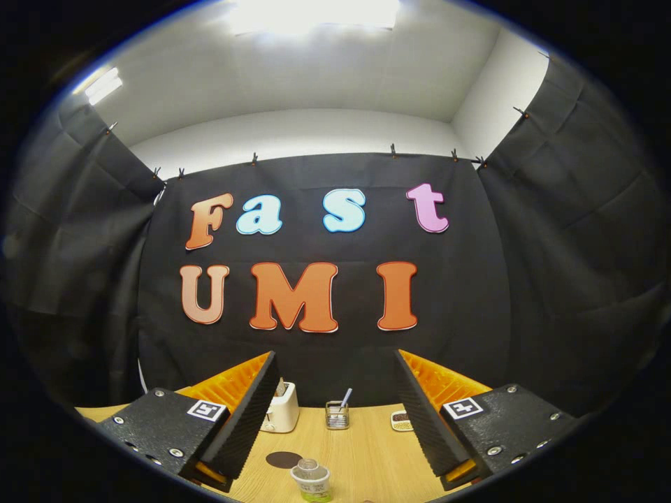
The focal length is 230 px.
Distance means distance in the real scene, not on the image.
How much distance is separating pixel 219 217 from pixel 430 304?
3.511ft

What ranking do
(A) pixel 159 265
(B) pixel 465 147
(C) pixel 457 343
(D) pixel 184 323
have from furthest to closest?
(B) pixel 465 147 → (A) pixel 159 265 → (D) pixel 184 323 → (C) pixel 457 343

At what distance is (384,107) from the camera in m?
2.008

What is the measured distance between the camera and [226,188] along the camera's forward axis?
113.9cm

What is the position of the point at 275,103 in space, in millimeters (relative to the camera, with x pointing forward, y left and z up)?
(1956, 666, 1896)

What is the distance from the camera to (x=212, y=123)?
2056 mm

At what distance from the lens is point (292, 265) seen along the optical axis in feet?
2.914

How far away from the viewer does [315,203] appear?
100.1cm

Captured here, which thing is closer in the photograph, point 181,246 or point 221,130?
point 181,246

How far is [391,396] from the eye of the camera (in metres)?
0.678

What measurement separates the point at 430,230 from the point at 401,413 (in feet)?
2.730

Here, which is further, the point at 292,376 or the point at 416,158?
the point at 416,158

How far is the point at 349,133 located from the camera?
1.892 m

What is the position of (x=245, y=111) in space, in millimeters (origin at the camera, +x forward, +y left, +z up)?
(2020, 1034, 1875)

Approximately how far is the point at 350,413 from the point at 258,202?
112.1cm

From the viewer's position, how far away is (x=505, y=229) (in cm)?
86.5

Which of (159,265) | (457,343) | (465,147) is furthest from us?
(465,147)

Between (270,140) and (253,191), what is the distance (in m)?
1.160

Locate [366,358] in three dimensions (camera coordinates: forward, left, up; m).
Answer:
(0.739, -0.113, -0.443)

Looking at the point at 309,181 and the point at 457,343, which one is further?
the point at 309,181

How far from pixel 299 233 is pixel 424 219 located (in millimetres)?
538

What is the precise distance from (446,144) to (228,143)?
2.170 metres

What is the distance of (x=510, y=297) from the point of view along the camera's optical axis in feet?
2.495
